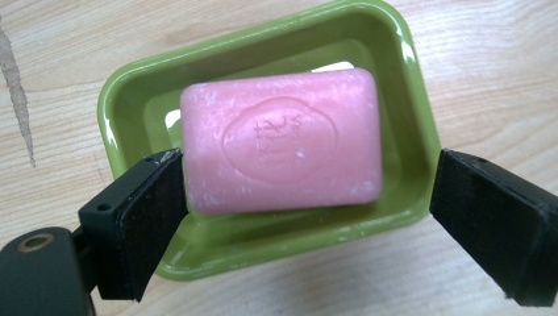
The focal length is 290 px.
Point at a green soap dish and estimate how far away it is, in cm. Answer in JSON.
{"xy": [348, 33], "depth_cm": 12.2}
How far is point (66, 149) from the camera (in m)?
0.155
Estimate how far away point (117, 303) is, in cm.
15.2
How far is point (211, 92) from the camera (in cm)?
10.8
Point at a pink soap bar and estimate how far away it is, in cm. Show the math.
Pixel: (282, 131)
Edge pixels: (185, 150), (379, 134)
Size in the image = sqrt((379 - 185)^2 + (150 - 134)^2) = 195 px
Real size: about 7.4 cm
Depth = focal length * real size / size in the image = 290 * 7.4 / 195 = 11.0 cm
